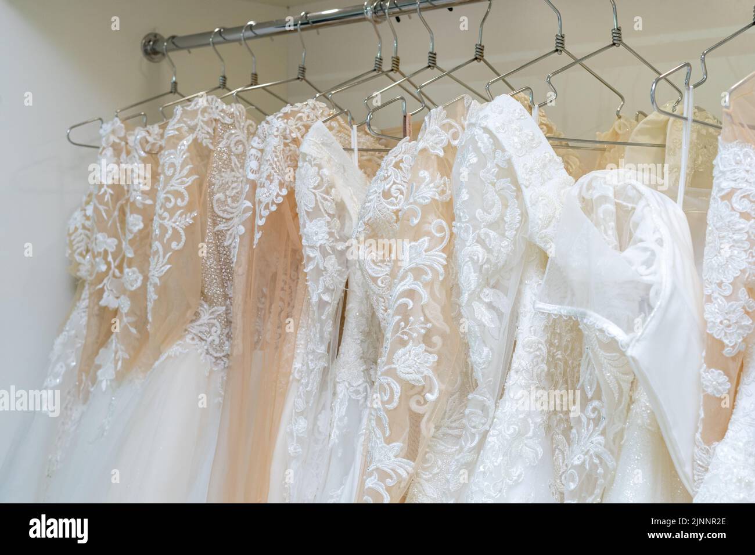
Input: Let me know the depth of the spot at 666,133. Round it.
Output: 176 cm
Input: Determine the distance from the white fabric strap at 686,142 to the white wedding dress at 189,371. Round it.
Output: 87 cm
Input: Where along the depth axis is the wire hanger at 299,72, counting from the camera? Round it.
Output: 197 cm
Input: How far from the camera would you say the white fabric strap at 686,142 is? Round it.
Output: 153 cm
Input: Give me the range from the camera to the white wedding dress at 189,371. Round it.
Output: 185 cm
